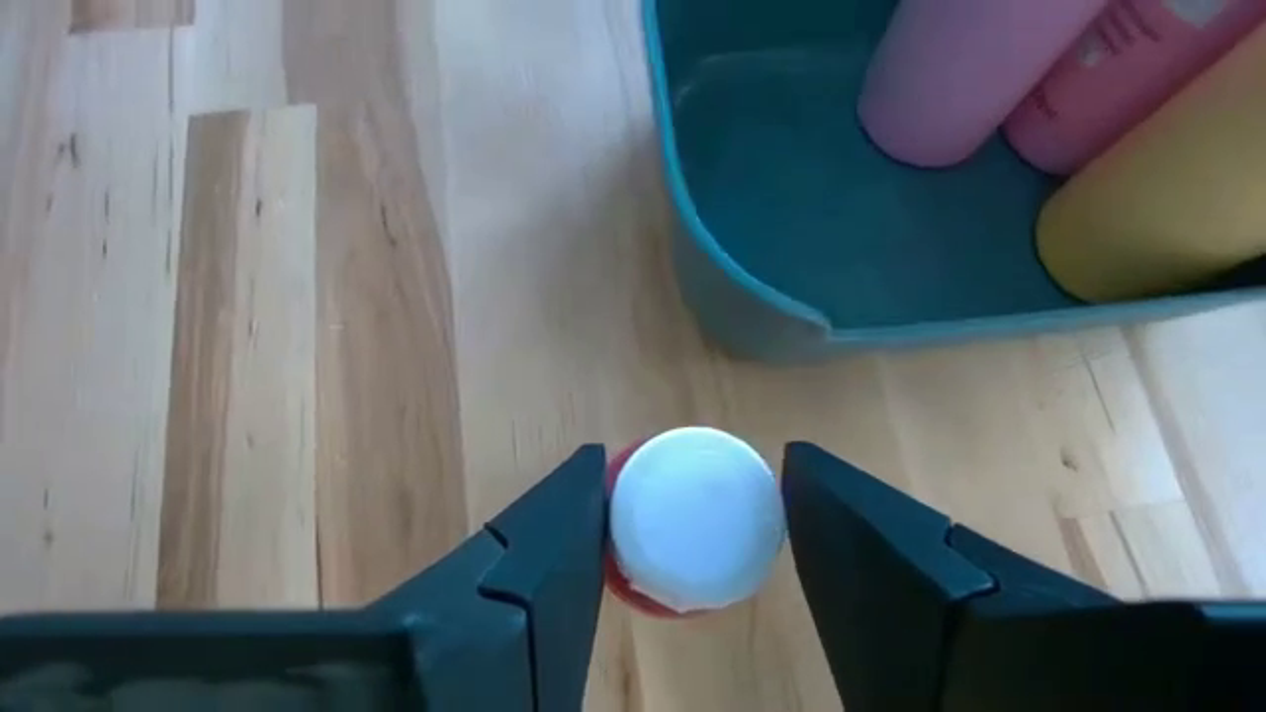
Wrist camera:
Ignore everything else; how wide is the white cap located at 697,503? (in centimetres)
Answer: About 2.7 cm.
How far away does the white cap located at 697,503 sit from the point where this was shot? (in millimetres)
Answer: About 98 mm.
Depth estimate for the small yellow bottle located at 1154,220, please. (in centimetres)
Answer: About 17.7 cm.
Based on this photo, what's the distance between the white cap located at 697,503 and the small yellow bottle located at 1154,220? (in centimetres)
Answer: About 16.7 cm.
